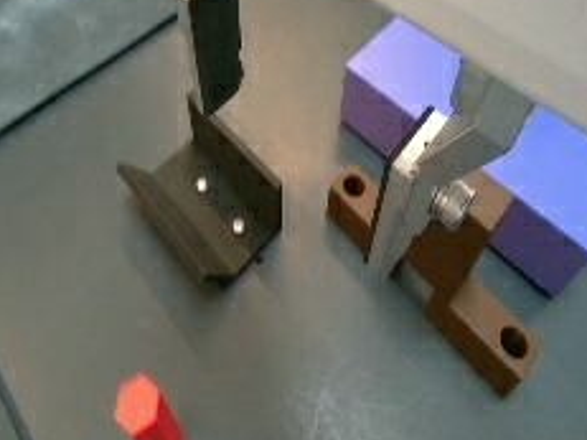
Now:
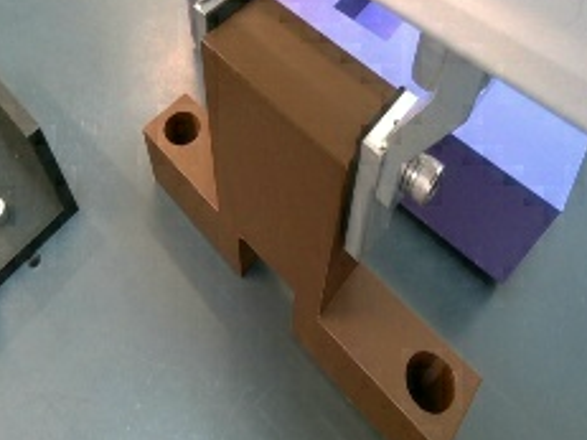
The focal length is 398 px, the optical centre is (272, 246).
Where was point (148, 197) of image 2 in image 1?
[324, 225]
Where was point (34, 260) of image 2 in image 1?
[259, 259]
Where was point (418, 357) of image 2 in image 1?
[505, 331]
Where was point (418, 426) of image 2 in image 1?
[508, 365]
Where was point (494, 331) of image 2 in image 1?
[551, 326]
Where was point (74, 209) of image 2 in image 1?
[280, 229]
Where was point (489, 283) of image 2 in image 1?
[547, 296]
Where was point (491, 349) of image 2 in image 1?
[549, 336]
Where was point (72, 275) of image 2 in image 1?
[284, 270]
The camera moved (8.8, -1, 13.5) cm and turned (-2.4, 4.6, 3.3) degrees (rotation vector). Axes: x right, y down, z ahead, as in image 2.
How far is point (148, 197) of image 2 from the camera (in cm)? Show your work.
In image 1: (324, 225)
Lens distortion: small, but non-square pixels can throw off triangulation
Estimated depth ≈ 22.8 cm
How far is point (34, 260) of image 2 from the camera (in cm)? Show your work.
In image 1: (259, 259)
Lens distortion: small
Without the rotation = (259, 259) rotated by (2.4, -4.6, -3.3) degrees = (227, 244)
Parallax in x = 227 - 34 = 193 px
Pixels from centre = 227 - 272 = -45 px
Depth = (focal length × move right - pixels from centre × move ahead) / parallax = (398 × 8.8 - (-45) × 13.5) / 193 = (3502.4 - (-607.5)) / 193 = 4109.9 / 193 = 21.3 cm
